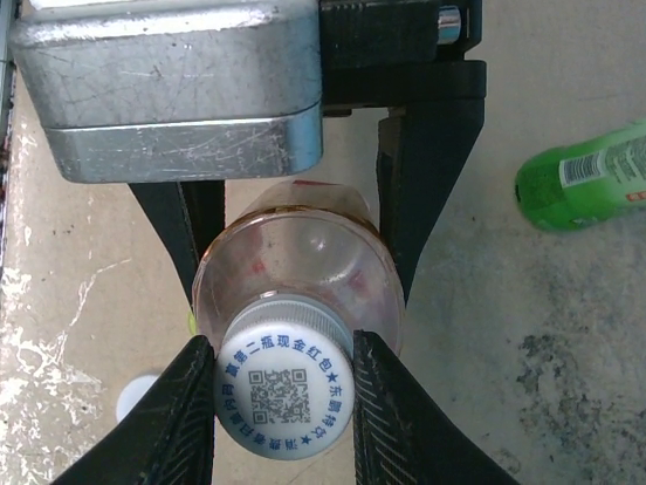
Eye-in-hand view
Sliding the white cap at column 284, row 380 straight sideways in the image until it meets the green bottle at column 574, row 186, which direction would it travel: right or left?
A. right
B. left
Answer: A
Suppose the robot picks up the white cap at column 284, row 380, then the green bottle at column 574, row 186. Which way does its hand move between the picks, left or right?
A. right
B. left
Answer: A
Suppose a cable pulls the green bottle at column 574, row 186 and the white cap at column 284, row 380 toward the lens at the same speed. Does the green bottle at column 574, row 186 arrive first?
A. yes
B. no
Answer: B
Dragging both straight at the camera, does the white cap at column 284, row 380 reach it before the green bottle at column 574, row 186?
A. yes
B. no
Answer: A
